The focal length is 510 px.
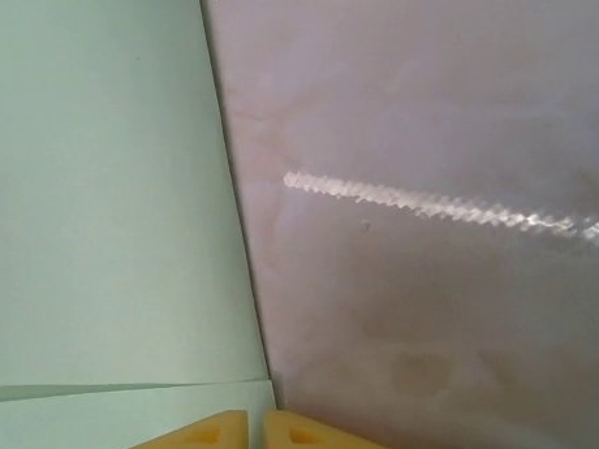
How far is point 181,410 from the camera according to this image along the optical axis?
10.5 cm

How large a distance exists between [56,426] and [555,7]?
145 mm

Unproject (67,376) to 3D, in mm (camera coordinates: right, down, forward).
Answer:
(-61, 40, 128)

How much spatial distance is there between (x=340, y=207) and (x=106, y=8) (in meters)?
0.073

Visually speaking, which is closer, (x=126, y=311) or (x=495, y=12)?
(x=495, y=12)

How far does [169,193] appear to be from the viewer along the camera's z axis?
103mm

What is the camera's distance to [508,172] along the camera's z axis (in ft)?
0.227

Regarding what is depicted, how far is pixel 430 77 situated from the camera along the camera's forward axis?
0.246 ft

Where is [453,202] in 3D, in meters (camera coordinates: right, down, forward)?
(0.021, -0.003, 0.073)

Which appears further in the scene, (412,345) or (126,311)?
(126,311)

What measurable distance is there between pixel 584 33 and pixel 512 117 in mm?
12

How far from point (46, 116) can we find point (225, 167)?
0.061 meters

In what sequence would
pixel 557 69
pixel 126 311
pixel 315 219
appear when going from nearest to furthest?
pixel 557 69
pixel 315 219
pixel 126 311

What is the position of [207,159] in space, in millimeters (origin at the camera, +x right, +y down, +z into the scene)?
(-18, -12, 98)

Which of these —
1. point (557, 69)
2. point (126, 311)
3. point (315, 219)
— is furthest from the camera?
point (126, 311)

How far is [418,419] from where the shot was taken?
3.04 inches

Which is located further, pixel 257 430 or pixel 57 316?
pixel 57 316

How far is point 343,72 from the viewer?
0.271ft

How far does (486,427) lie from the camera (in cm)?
7.2

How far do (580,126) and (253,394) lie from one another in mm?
68

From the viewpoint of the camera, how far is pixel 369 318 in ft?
0.267

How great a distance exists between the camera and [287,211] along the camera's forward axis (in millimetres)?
90

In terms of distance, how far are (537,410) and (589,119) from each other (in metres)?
0.037
